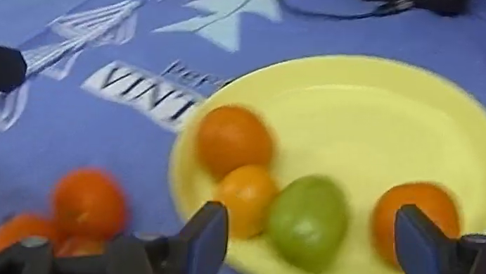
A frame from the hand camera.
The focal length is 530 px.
<question>Is it true that the part of the yellow plate near (x=375, y=125) is anywhere but the left half of the image? Answer in JSON.</question>
<answer>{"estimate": "yes"}</answer>
<question>Which half of the picture (right or left) would you mask so that the part of the yellow plate near (x=375, y=125) disappears? Answer in JSON.</question>
<answer>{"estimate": "right"}</answer>
